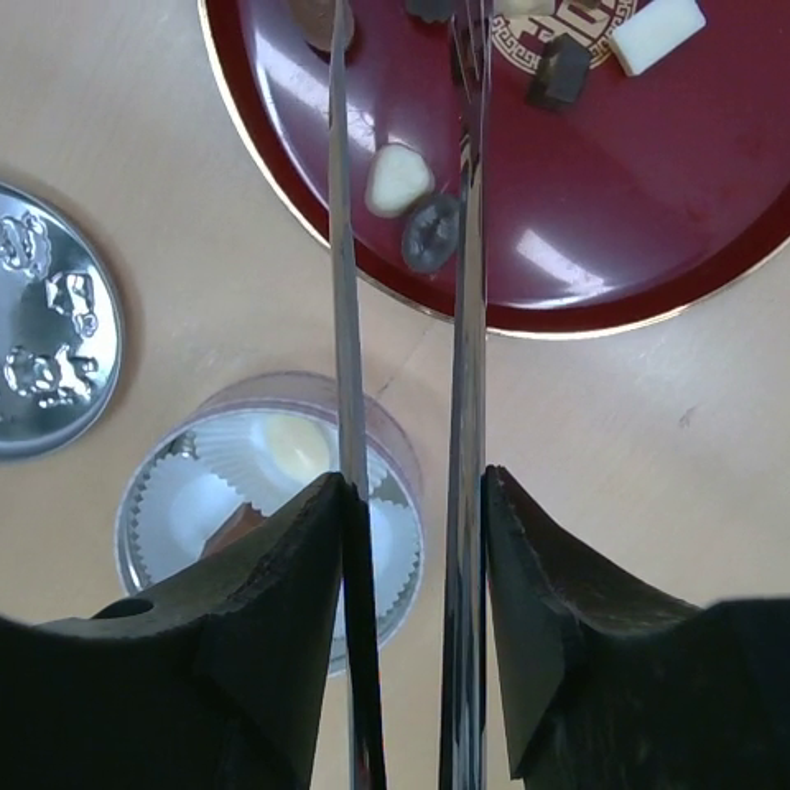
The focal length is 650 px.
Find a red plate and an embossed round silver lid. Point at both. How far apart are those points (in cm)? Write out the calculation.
Red plate: pixel (634, 198), depth ≈ 30.8 cm
Embossed round silver lid: pixel (15, 341), depth ≈ 31.4 cm
Difference across the image ≈ 30.7 cm
Depth difference = 31.4 - 30.8 = 0.6 cm
Distance = √(difference across the image² + depth difference²) = √(30.7² + 0.6²) = 30.7 cm
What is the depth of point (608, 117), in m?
0.30
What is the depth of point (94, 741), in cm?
4.7
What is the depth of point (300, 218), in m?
0.28
